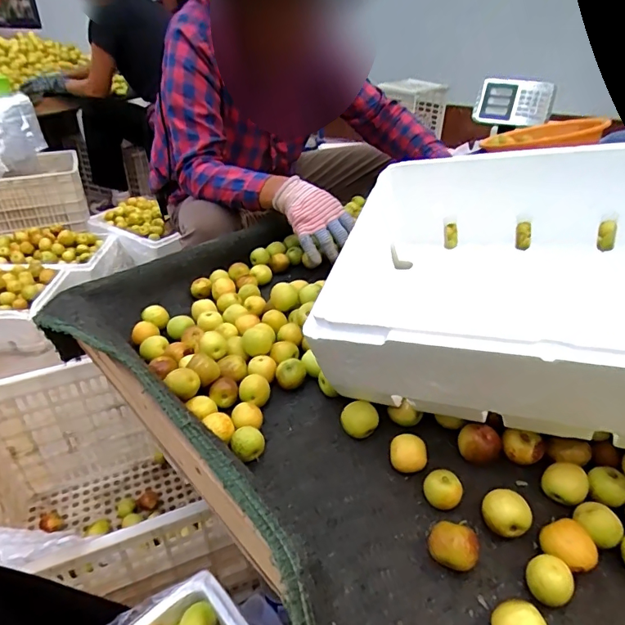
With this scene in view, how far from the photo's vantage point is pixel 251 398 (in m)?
0.479

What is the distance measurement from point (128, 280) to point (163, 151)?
0.469 m

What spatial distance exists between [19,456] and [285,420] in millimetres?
585

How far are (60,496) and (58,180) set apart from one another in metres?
1.295

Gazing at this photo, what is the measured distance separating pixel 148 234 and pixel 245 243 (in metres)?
0.885

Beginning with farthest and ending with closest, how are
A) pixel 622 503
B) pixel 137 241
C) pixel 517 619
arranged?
pixel 137 241, pixel 622 503, pixel 517 619

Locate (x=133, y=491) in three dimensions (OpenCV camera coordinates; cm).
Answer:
(-33.5, 33.5, 85.5)

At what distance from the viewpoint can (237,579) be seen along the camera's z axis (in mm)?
679

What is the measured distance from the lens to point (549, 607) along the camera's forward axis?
0.324 m

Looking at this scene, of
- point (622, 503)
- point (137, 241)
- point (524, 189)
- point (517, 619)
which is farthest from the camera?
point (137, 241)

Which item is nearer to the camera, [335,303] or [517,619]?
[517,619]

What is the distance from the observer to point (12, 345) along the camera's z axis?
120.8cm

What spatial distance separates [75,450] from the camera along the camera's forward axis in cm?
83.3

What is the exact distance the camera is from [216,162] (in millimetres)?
822

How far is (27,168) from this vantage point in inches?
70.36

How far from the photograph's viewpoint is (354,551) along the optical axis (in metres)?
0.362

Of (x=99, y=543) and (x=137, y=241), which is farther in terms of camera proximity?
(x=137, y=241)

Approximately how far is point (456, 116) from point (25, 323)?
6.595 ft

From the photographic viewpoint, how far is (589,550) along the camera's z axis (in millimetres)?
335

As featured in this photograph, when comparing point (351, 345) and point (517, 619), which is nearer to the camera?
point (517, 619)

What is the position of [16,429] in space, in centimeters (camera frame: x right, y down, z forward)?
(-49.7, 19.7, 76.8)

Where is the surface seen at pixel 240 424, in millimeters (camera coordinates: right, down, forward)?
(-70, 109, 446)

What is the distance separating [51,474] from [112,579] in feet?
1.207
